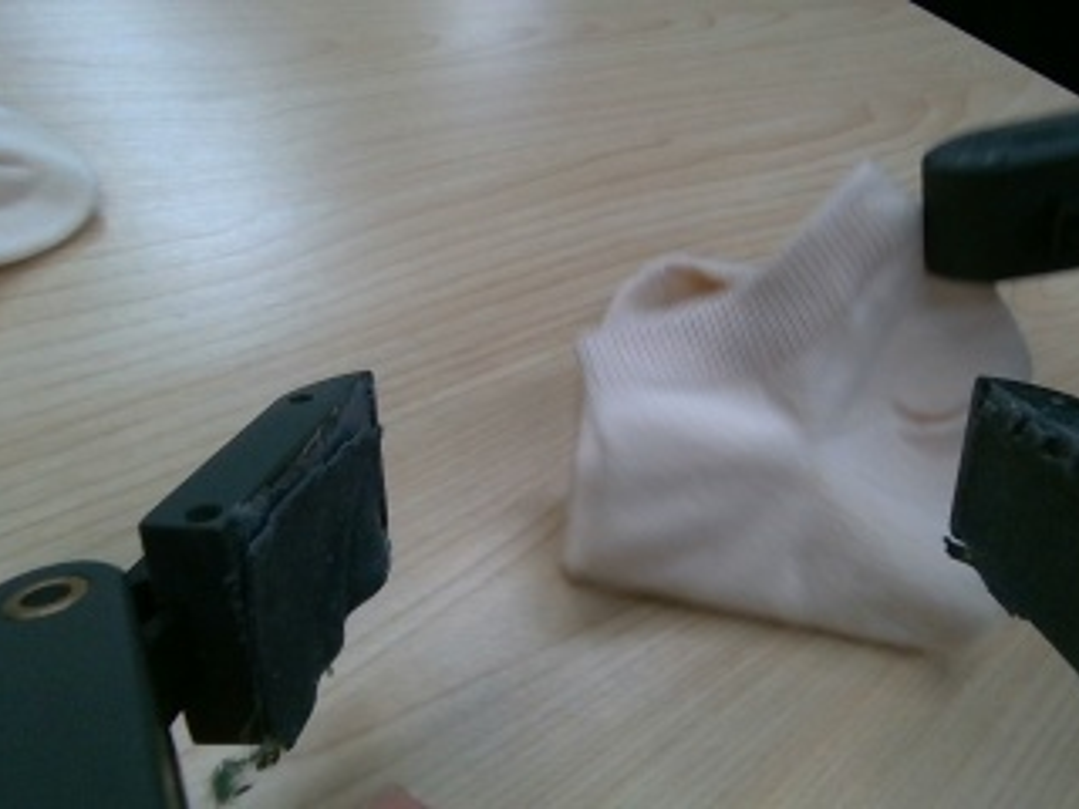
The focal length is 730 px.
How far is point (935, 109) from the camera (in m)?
0.38
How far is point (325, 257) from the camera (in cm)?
19.1
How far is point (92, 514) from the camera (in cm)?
13.1
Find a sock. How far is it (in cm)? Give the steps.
Location: (783, 375)
Opposite edges: (773, 618), (820, 209)
Size in the image = √((820 − 773)² + (618 − 209)²) = 412 px
Real size ≈ 8.0 cm
Depth = focal length × real size ÷ size in the image = 730 × 8.0 ÷ 412 = 14.2 cm
